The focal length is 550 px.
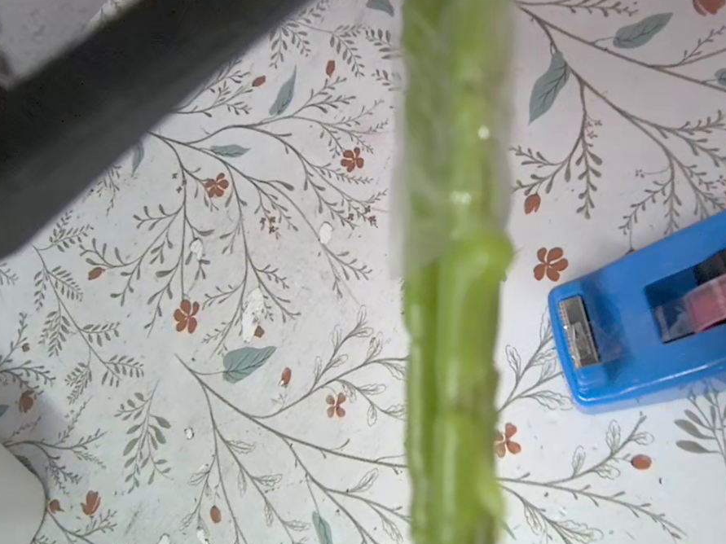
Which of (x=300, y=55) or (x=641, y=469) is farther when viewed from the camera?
(x=300, y=55)

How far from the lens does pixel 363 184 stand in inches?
12.26

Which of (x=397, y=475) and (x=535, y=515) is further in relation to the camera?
(x=397, y=475)

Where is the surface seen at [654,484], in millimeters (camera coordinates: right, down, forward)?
(121, 82, 207)

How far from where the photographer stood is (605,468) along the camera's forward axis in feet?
0.71

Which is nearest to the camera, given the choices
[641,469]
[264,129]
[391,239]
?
[641,469]

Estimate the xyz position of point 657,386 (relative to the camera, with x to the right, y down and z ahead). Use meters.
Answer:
(0.112, 0.041, 0.191)

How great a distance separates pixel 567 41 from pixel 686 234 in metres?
0.13

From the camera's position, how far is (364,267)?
0.971ft

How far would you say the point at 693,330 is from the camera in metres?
0.18

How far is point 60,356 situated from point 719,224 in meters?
0.37

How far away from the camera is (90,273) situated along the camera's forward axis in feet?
1.25

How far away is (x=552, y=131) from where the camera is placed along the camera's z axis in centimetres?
27.0

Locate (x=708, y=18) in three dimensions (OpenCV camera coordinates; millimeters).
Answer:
(174, -119, 249)

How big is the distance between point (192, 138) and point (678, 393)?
1.040ft

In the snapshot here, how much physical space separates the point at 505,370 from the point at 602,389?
0.176 feet

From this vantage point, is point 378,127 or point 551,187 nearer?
point 551,187

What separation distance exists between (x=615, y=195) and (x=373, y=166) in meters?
0.13

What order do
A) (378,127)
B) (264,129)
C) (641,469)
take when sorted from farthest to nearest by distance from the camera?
(264,129) > (378,127) > (641,469)

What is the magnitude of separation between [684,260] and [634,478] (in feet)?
0.29

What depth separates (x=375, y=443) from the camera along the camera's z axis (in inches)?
10.47

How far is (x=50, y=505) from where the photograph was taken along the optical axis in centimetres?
34.2

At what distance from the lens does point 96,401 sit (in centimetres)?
34.9
